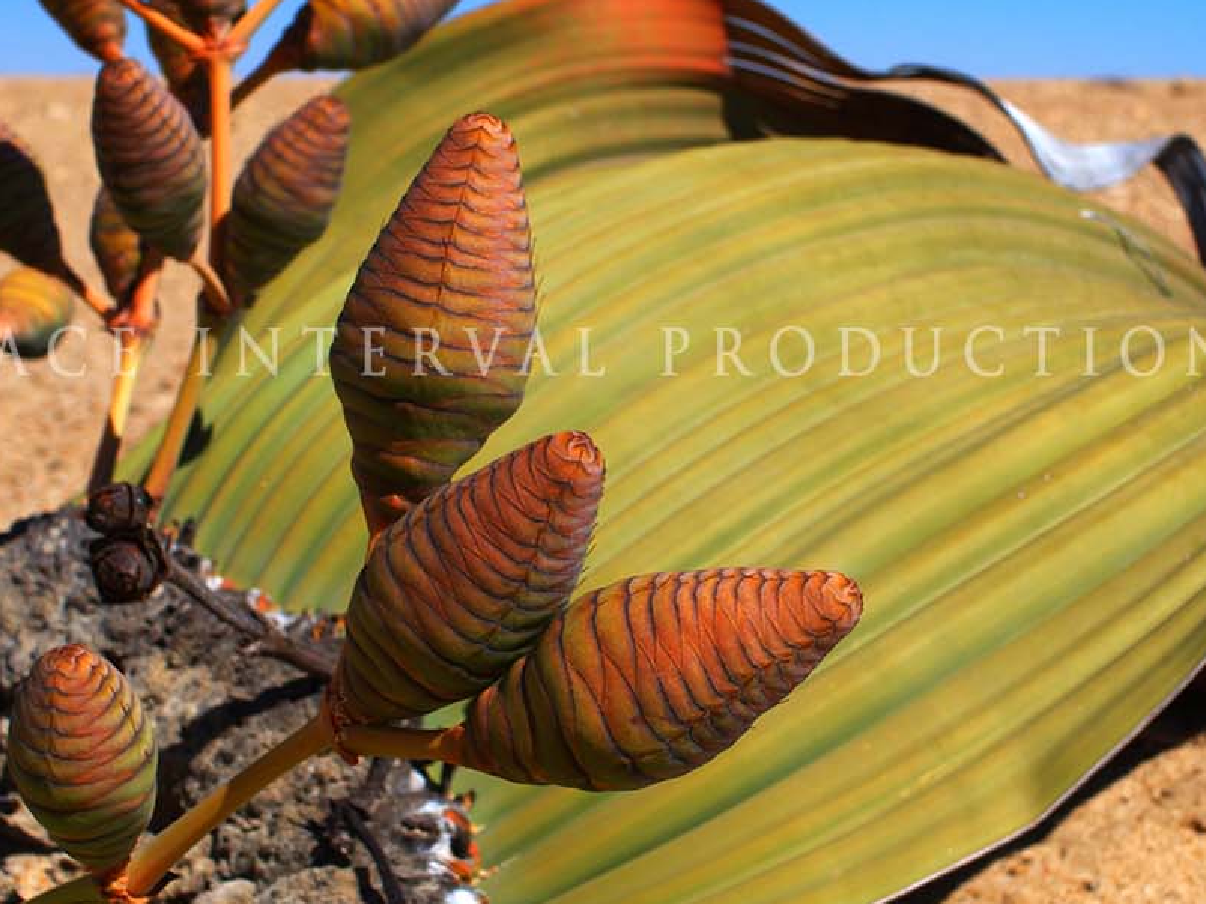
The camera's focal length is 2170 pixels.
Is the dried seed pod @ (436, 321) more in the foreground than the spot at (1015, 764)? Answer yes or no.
yes
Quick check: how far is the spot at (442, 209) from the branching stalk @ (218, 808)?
112 mm
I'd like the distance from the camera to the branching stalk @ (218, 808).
347 mm
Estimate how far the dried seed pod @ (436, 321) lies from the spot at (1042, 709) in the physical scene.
232 mm
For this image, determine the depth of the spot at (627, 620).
288 mm
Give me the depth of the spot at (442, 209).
301 mm
